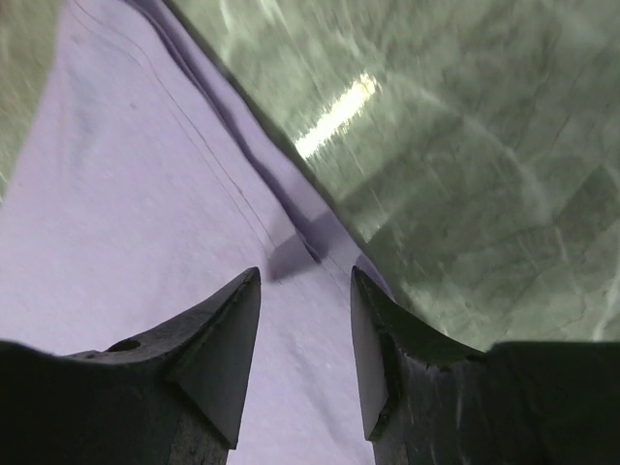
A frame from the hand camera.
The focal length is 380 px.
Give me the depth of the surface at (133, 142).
17.1 cm
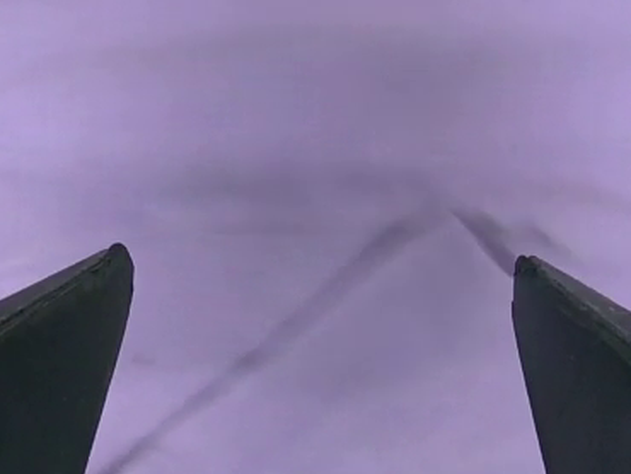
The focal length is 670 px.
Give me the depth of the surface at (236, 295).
25.6 cm
